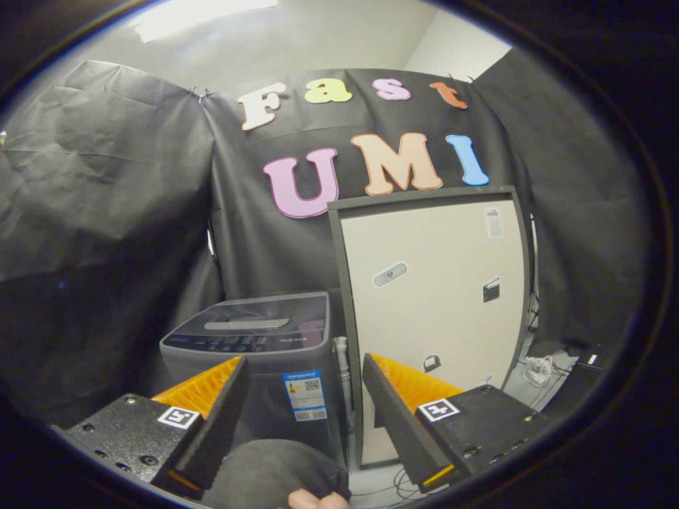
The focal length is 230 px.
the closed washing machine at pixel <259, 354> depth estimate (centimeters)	33.3
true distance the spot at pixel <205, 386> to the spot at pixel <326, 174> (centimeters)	88.0
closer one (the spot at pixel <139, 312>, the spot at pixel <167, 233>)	spot at pixel <139, 312>
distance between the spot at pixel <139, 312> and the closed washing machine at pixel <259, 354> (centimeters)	44.9
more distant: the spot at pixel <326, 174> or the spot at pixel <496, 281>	spot at pixel <326, 174>
